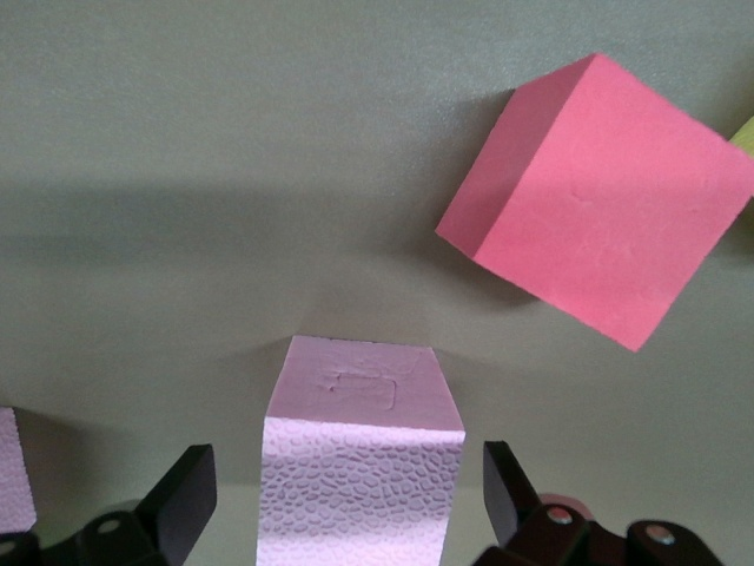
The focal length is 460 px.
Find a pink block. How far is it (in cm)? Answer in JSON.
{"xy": [597, 195], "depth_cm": 12.3}
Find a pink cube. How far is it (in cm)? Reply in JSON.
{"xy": [25, 518], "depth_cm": 20.2}
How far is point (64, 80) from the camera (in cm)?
16.0
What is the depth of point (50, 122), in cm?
16.3
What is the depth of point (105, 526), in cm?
10.2
